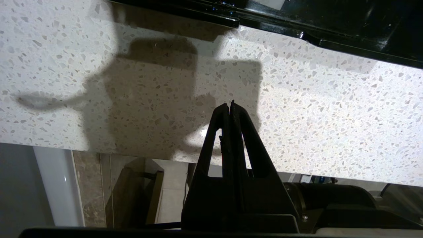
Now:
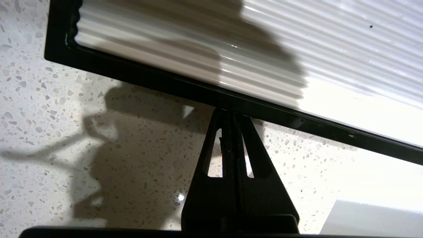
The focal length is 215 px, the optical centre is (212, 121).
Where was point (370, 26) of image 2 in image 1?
out of view
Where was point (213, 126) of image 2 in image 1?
on the gripper
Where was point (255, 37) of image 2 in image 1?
out of view
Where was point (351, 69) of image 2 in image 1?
out of view
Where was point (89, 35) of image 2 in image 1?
out of view
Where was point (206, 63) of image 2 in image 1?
out of view
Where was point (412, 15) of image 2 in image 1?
out of view
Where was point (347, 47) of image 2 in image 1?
out of view
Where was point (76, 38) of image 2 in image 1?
out of view
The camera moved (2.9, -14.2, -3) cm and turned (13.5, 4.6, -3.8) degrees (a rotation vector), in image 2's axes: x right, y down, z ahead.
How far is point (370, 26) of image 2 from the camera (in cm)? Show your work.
Match in image 1: out of view, so can't triangulate
Depth ≈ 9.2 cm
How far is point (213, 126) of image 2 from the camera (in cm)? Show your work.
Match in image 1: it moves with the camera, so can't triangulate
Depth ≈ 11.6 cm
